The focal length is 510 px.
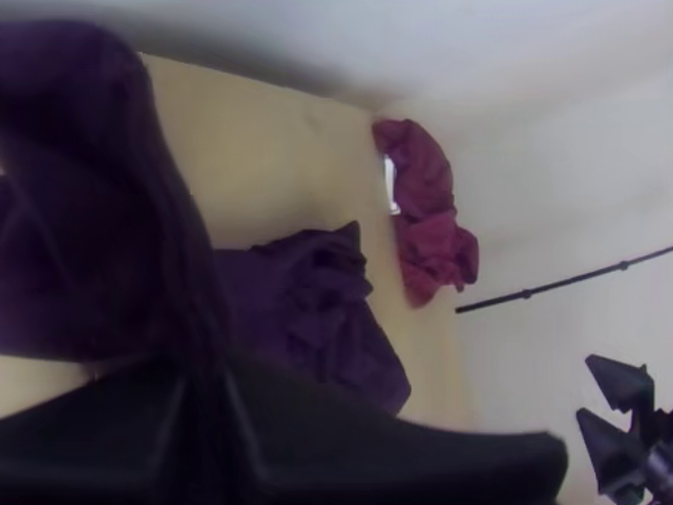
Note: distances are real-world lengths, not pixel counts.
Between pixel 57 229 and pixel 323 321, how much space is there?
331 mm

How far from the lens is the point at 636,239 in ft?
5.377

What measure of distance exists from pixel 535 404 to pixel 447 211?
129.7 centimetres

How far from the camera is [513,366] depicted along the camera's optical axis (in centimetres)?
176.5

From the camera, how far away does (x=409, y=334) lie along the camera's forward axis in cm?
68.2

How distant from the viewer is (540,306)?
5.669 ft

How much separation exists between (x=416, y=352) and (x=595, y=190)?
138.0 centimetres

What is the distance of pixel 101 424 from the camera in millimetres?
53

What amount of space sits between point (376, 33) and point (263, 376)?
0.773m

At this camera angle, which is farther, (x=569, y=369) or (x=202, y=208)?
(x=569, y=369)

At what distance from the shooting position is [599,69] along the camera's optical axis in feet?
4.326

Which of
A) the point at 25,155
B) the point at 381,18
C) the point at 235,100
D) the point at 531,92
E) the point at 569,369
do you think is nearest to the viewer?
the point at 25,155

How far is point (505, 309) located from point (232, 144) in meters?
1.524

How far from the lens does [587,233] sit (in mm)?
1739

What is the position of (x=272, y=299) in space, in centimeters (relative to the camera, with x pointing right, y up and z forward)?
(-4.9, -3.6, 39.7)

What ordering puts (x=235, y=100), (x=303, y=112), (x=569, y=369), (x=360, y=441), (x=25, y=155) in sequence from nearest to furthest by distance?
1. (x=360, y=441)
2. (x=25, y=155)
3. (x=235, y=100)
4. (x=303, y=112)
5. (x=569, y=369)

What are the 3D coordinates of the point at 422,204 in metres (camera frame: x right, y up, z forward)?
(0.124, 0.067, 0.725)

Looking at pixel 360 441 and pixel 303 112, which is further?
pixel 303 112

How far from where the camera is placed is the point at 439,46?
88.9cm

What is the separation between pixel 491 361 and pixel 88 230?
1.855m

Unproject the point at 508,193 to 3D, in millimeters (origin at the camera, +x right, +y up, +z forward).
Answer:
(667, 210, 1877)

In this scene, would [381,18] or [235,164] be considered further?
[381,18]

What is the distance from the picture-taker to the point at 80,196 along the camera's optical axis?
10.5 centimetres
